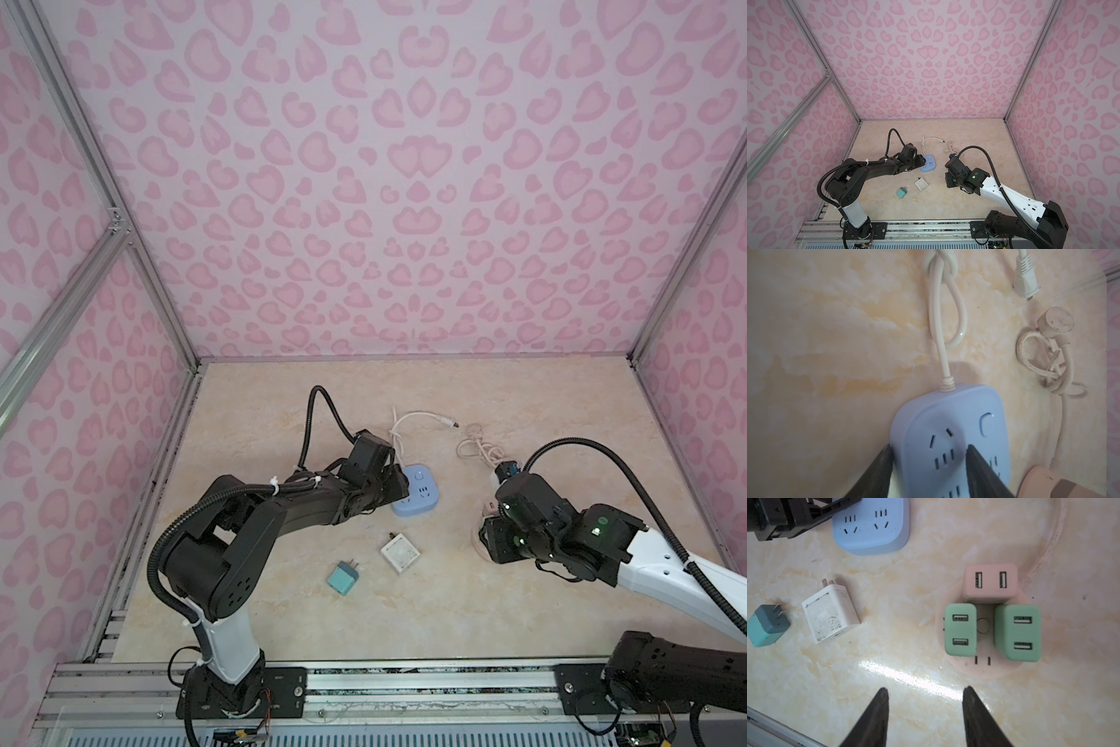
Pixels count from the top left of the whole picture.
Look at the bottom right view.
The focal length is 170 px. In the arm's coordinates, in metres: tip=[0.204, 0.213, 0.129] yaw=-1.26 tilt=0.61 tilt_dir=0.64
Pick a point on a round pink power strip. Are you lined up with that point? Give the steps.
Round pink power strip: at (981, 668)
Where the gripper would land if lowered straight down: (945, 656)
Gap right in the image ≈ 0.039 m
Gap up in the image ≈ -0.005 m
Image right, in the arm's axes = (cos(yaw), sin(yaw)) = (cos(-1.26), sin(-1.26)) = (0.306, -0.952)
Image up, in the arm's axes = (-sin(yaw), cos(yaw)) = (0.952, 0.306)
Move = gap right × image right + gap up × image up = 0.039 × (0.306, -0.952) + (-0.005) × (0.952, 0.306) = (0.007, -0.039) m
New position = tip + move = (0.204, 0.213) + (0.007, -0.039) = (0.211, 0.174) m
Distance to move = √(0.007² + (-0.039)²) = 0.040 m
Lined up (within 0.02 m)? 0.040 ≥ 0.02, so no
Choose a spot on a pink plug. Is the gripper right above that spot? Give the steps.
Pink plug: at (990, 583)
Where the gripper would land if lowered straight down: (945, 656)
Gap right in the image ≈ 0.043 m
Gap up in the image ≈ 0.067 m
Image right, in the arm's axes = (cos(yaw), sin(yaw)) = (cos(-1.26), sin(-1.26)) = (0.306, -0.952)
Image up, in the arm's axes = (-sin(yaw), cos(yaw)) = (0.952, 0.306)
Move = gap right × image right + gap up × image up = 0.043 × (0.306, -0.952) + 0.067 × (0.952, 0.306) = (0.077, -0.020) m
New position = tip + move = (0.204, 0.213) + (0.077, -0.020) = (0.281, 0.193) m
Distance to move = √(0.077² + (-0.020)²) = 0.080 m
Lined up (within 0.02 m)? 0.080 ≥ 0.02, so no
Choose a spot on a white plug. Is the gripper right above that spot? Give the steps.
White plug: at (830, 613)
Where the gripper would land if lowered straight down: (945, 656)
Gap right in the image ≈ -0.140 m
Gap up in the image ≈ 0.048 m
Image right, in the arm's axes = (cos(yaw), sin(yaw)) = (cos(-1.26), sin(-1.26)) = (0.306, -0.952)
Image up, in the arm's axes = (-sin(yaw), cos(yaw)) = (0.952, 0.306)
Move = gap right × image right + gap up × image up = -0.140 × (0.306, -0.952) + 0.048 × (0.952, 0.306) = (0.003, 0.148) m
New position = tip + move = (0.204, 0.213) + (0.003, 0.148) = (0.207, 0.361) m
Distance to move = √(0.003² + 0.148²) = 0.148 m
Lined up (within 0.02 m)? 0.148 ≥ 0.02, so no
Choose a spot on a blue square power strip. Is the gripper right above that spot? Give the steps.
Blue square power strip: at (872, 509)
Where the gripper would land if lowered straight down: (945, 656)
Gap right in the image ≈ -0.082 m
Gap up in the image ≈ 0.165 m
Image right, in the arm's axes = (cos(yaw), sin(yaw)) = (cos(-1.26), sin(-1.26)) = (0.306, -0.952)
Image up, in the arm's axes = (-sin(yaw), cos(yaw)) = (0.952, 0.306)
Move = gap right × image right + gap up × image up = -0.082 × (0.306, -0.952) + 0.165 × (0.952, 0.306) = (0.132, 0.129) m
New position = tip + move = (0.204, 0.213) + (0.132, 0.129) = (0.336, 0.342) m
Distance to move = √(0.132² + 0.129²) = 0.185 m
Lined up (within 0.02 m)? 0.185 ≥ 0.02, so no
